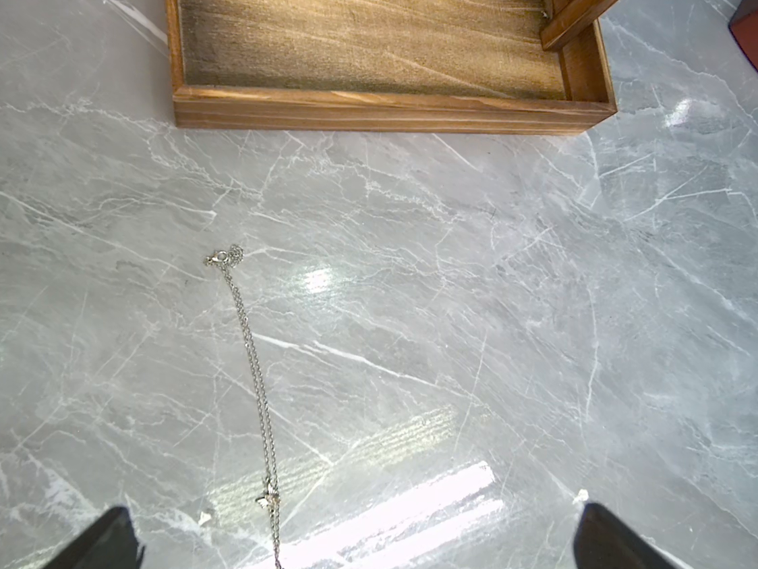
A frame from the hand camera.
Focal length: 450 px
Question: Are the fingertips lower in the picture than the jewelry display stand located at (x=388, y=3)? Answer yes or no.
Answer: Yes.

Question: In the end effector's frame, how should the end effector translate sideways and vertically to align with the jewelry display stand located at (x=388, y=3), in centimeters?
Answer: In the end effector's frame, pointing the fingers straight at the jewelry display stand located at (x=388, y=3) calls for a shift of 2.2cm to the right and 10.3cm up.

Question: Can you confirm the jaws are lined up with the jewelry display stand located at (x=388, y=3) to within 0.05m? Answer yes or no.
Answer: No

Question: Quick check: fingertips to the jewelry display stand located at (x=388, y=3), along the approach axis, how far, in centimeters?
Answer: Projected onto the approach axis, the distance from the fingertips to the jewelry display stand located at (x=388, y=3) comes to 30.3cm.

